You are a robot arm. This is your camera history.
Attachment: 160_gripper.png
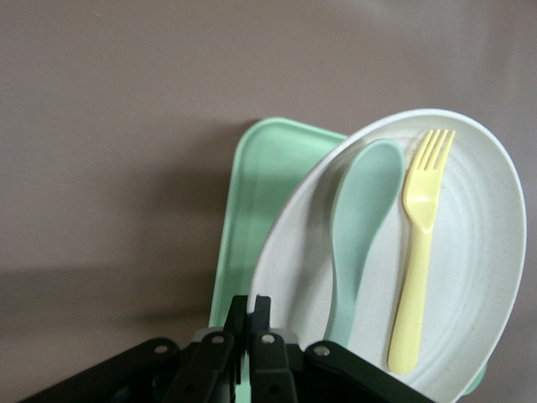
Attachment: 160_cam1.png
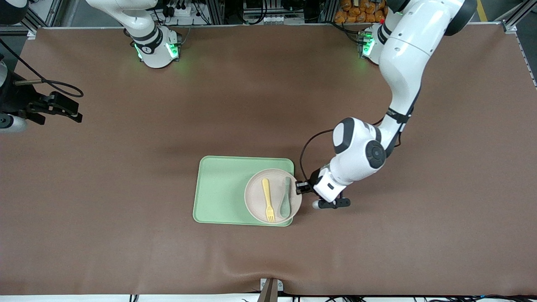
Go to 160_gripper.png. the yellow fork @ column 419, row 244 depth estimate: 21.2 cm
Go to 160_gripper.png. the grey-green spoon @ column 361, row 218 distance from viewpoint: 18.7 cm
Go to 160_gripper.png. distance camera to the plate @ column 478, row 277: 23.2 cm
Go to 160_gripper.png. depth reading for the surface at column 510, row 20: 36.1 cm
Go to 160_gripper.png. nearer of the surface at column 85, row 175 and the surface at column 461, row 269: the surface at column 85, row 175
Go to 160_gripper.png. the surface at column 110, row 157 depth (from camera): 19.9 cm
